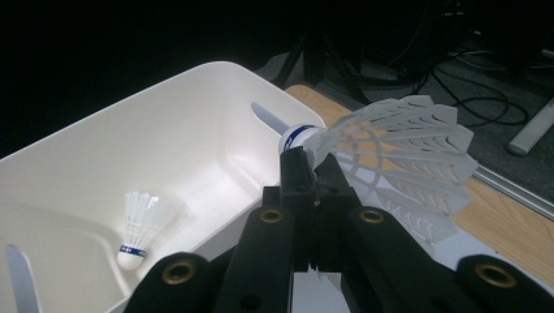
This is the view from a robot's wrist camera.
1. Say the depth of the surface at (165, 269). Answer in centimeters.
5.8
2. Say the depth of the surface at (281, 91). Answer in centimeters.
27.0
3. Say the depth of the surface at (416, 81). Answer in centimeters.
151.6
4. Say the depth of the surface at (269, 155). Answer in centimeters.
35.6
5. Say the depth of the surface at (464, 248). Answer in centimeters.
30.2
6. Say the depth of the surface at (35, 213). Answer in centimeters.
27.1
